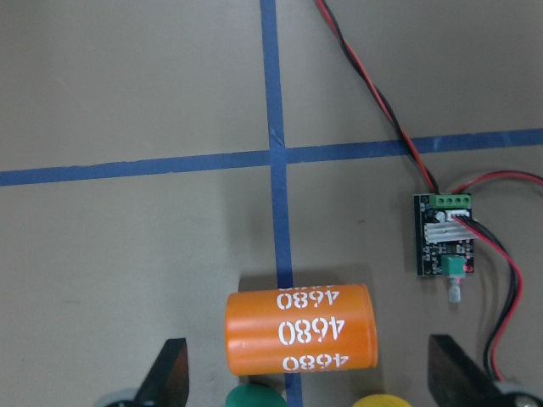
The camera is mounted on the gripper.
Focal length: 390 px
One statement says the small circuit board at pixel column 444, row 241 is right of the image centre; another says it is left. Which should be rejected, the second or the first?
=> The second.
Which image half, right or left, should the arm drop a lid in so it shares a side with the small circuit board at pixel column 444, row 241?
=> Right.
